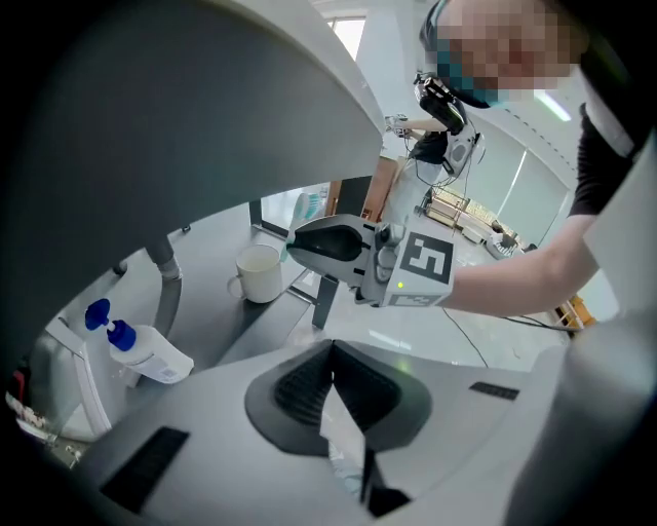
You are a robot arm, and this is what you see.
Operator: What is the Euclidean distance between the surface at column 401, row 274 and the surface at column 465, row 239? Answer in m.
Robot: 3.881
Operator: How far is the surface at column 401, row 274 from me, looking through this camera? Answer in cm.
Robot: 12.1
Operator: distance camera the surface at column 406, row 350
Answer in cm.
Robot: 74.2
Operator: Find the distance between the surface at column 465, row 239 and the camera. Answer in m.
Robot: 2.668
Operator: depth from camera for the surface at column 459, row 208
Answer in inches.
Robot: 115.8
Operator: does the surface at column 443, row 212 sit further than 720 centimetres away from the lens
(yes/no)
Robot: no
